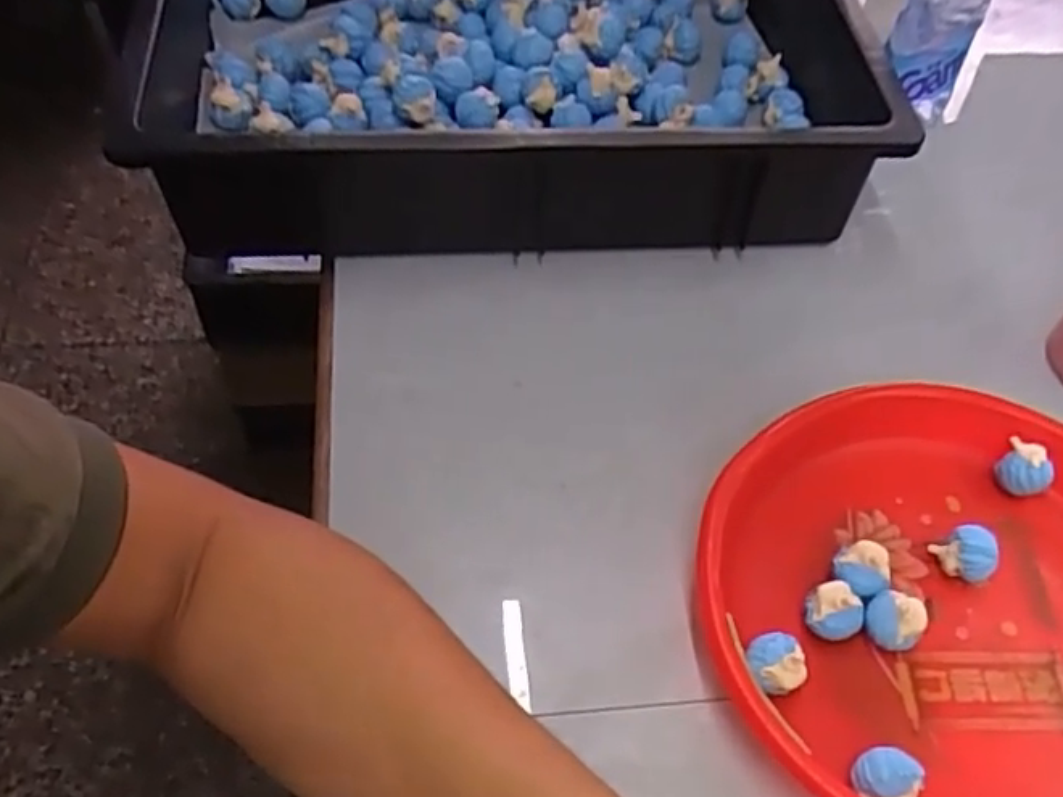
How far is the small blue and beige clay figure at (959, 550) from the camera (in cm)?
46.7
